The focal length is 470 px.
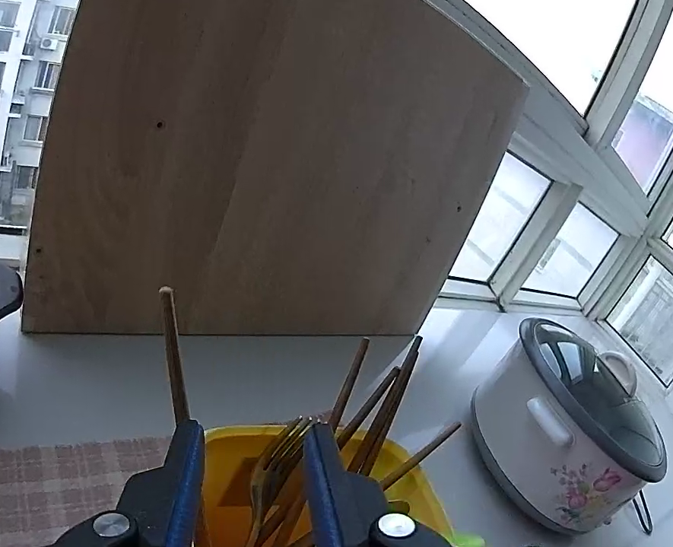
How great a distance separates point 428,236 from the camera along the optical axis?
61.3 cm

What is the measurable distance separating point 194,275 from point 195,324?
60mm

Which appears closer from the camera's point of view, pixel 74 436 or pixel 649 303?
pixel 74 436

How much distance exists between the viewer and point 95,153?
1.061 ft

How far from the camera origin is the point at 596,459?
1.338 ft

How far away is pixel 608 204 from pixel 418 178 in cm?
79.9

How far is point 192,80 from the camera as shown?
13.44 inches

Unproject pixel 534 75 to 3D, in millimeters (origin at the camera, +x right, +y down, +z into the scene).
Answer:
(352, -341, 709)

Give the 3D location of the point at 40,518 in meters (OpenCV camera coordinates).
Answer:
(-0.188, 0.159, 0.229)

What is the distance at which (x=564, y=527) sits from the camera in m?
0.443

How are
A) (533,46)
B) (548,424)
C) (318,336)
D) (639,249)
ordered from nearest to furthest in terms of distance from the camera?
(548,424)
(318,336)
(533,46)
(639,249)

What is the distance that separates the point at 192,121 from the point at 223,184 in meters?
0.068

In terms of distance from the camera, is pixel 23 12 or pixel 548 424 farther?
pixel 548 424

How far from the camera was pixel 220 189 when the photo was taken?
0.407m

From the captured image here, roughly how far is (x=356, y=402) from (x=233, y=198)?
26.1 centimetres

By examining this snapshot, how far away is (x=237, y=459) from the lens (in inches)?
8.75

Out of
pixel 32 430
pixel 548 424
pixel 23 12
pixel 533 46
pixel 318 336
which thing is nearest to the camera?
pixel 32 430

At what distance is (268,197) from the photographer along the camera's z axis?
44.1 cm

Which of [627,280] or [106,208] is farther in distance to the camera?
[627,280]

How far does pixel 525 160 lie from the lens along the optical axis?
2.722 ft

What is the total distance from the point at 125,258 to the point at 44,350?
0.367 ft

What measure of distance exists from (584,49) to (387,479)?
927 millimetres

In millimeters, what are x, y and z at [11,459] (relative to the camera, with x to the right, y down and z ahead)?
(-223, 129, 250)
